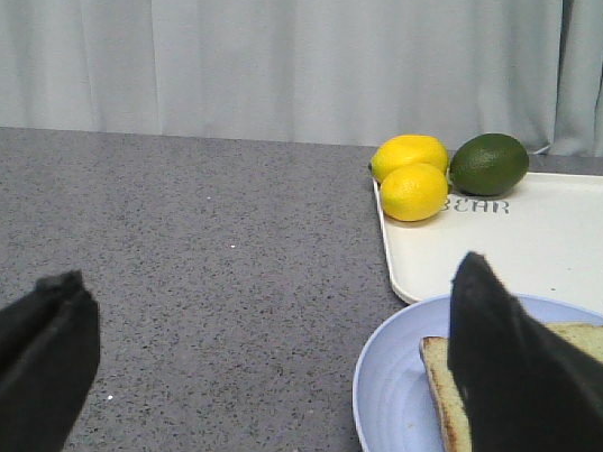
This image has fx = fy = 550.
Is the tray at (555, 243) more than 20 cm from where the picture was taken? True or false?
True.

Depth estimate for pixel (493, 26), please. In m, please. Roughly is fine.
Depth: 0.67 m.

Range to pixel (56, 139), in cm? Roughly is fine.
Its depth is about 73 cm.

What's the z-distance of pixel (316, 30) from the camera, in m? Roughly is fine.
Roughly 0.68 m.

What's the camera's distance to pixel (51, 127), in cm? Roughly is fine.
Roughly 75 cm.

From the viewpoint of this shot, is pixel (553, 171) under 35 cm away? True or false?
False.

